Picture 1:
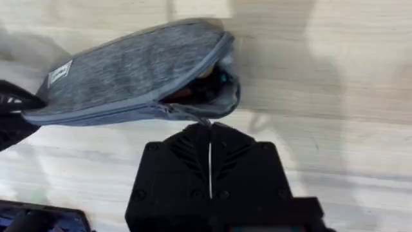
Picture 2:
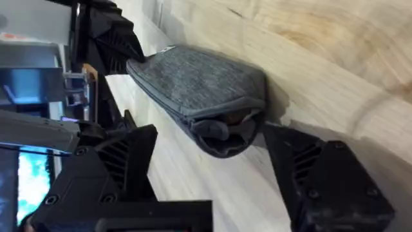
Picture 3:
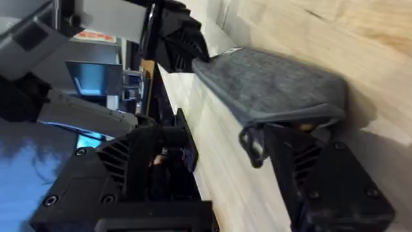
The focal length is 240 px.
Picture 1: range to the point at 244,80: 11 inches
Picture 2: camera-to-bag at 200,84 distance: 9 inches
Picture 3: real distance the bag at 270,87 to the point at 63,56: 131 inches
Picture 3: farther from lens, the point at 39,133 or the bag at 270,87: the point at 39,133
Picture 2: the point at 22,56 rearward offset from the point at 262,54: 98 inches
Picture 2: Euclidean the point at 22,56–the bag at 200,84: 132 inches
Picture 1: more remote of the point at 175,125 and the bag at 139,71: the point at 175,125
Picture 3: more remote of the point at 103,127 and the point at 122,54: the point at 122,54
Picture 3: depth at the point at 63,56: 114 inches
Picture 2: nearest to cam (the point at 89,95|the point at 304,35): the point at 304,35
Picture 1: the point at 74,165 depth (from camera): 15 inches
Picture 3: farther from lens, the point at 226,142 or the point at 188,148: the point at 188,148
